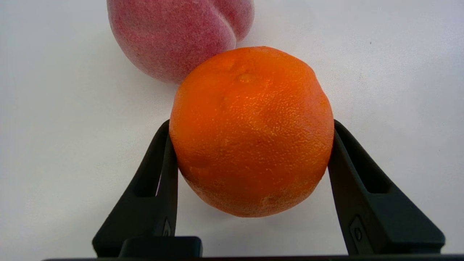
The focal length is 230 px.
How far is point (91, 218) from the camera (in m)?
0.15
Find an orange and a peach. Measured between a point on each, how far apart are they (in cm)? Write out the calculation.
Orange: at (251, 132), depth ≈ 7.8 cm
Peach: at (177, 34), depth ≈ 9.6 cm
Difference in the image plane ≈ 5.0 cm
Depth difference = 9.6 - 7.8 = 1.8 cm
Distance = √(difference in the image plane² + depth difference²) = √(5.0² + 1.8²) = 5.3 cm
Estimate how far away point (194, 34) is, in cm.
9.7
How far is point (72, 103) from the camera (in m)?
0.16
